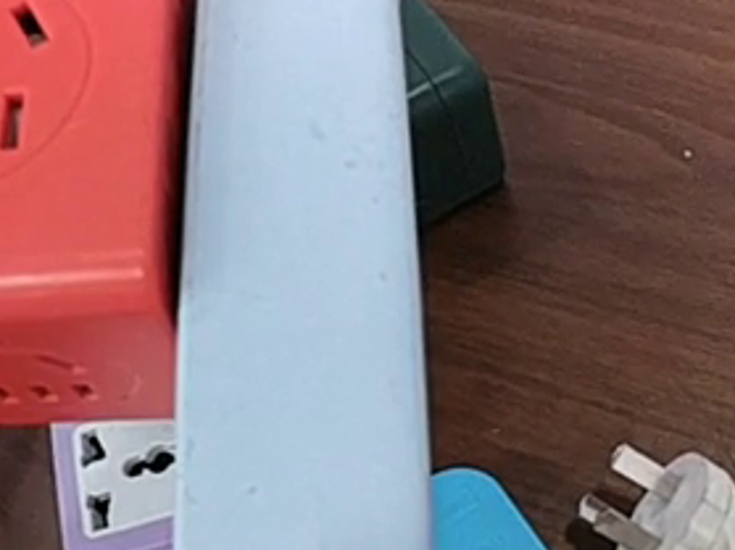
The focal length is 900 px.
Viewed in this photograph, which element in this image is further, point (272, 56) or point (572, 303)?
point (572, 303)

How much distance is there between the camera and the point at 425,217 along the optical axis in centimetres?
27.1

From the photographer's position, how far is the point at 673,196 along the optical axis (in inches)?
10.43

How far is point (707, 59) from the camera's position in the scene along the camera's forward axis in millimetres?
284

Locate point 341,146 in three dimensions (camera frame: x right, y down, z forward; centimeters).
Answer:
(-0.3, -1.4, 9.9)

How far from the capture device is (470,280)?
0.880ft

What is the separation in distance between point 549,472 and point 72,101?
0.179 meters

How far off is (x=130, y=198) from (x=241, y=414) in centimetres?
2.5

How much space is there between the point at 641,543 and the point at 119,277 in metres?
0.145

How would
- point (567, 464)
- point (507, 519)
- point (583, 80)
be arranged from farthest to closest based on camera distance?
point (583, 80), point (567, 464), point (507, 519)

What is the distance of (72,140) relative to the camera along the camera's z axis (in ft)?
0.304

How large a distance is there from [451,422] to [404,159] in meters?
0.161

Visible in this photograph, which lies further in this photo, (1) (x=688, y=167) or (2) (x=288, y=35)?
(1) (x=688, y=167)

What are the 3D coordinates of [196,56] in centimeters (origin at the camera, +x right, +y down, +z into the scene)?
(-2.0, -2.6, 10.3)

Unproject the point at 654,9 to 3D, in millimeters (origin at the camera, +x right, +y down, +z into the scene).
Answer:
(102, -95, 299)

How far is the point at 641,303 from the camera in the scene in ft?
0.826

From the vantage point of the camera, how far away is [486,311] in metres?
0.262

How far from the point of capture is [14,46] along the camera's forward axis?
0.317 feet

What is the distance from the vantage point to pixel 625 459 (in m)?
0.195

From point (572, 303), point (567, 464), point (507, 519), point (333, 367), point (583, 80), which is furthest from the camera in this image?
point (583, 80)

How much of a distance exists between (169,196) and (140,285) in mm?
12

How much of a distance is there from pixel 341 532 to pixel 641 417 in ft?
0.564

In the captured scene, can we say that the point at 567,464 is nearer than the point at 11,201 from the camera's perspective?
No
